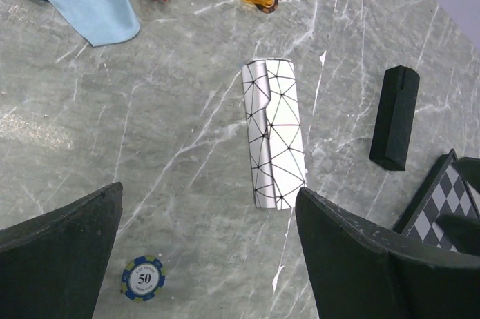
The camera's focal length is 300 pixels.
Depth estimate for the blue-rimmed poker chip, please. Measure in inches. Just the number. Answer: 10.7
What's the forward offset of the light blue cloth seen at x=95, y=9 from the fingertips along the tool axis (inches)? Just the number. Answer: 7.3
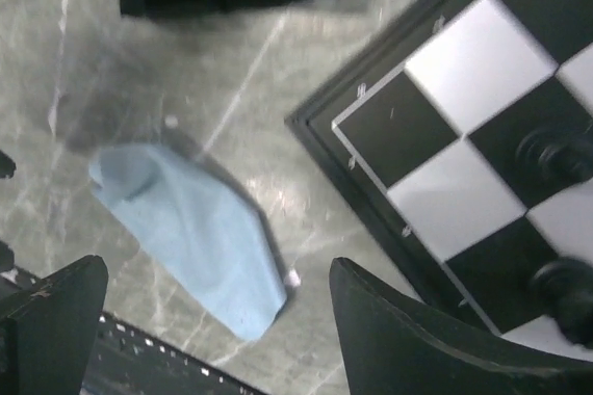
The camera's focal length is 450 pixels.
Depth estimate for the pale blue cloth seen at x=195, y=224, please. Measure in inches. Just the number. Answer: 9.9
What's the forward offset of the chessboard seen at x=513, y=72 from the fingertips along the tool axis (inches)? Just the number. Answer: 2.2
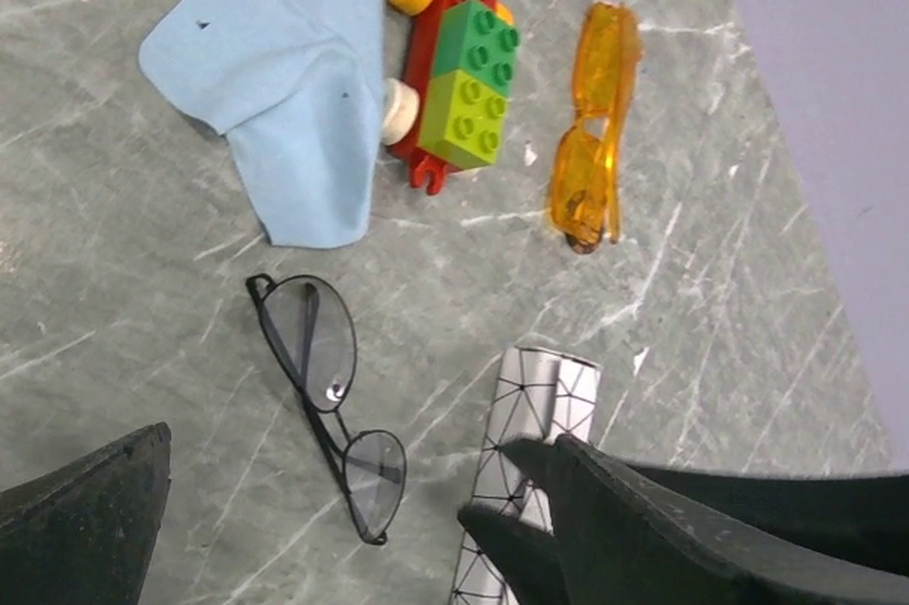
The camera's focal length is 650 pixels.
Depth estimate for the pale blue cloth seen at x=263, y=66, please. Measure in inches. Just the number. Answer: 10.3
